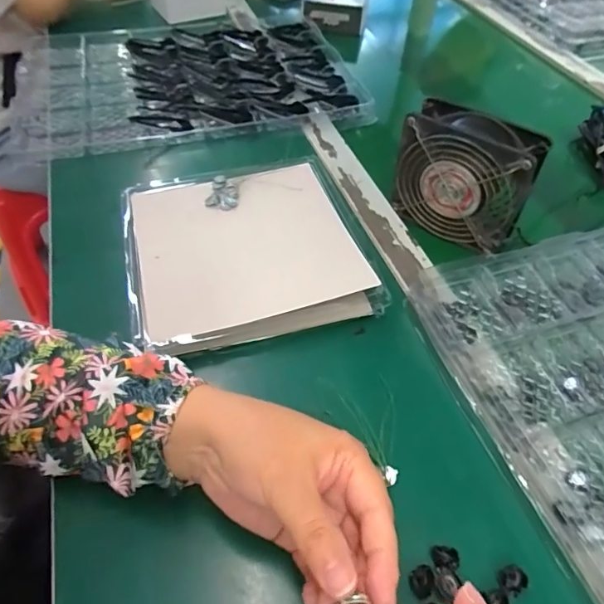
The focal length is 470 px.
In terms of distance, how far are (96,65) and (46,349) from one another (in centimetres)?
56.9

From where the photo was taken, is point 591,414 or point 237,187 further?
point 237,187

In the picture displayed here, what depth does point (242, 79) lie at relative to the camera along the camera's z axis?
0.65 metres

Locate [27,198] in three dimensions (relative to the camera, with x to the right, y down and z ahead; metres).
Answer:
(-0.613, -0.232, 1.036)

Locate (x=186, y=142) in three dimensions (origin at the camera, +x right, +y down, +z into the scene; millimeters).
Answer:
(-142, -196, 567)

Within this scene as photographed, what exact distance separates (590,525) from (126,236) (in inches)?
16.09

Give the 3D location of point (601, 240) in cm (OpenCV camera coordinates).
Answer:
(28.7, -6.0, 45.5)

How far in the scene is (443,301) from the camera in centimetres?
40.4

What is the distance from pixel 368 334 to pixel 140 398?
0.20 metres

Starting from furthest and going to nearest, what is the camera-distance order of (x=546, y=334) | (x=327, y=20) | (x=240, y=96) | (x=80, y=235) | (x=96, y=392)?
(x=327, y=20) > (x=240, y=96) > (x=80, y=235) > (x=546, y=334) > (x=96, y=392)

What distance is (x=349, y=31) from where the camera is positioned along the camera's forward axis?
81.8 centimetres

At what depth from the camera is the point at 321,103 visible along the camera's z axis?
1.991 ft

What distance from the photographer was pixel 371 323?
40.2cm

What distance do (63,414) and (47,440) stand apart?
0.02m

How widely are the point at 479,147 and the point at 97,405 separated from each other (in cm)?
35.8

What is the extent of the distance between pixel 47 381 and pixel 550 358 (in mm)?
354

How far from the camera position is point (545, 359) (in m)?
0.37

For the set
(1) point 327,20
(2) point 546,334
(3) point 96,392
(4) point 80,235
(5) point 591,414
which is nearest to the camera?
(3) point 96,392

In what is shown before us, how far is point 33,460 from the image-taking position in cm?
29.2

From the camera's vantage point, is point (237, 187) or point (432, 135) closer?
point (432, 135)

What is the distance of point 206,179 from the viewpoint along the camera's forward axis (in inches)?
19.43

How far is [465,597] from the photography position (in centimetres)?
18.3
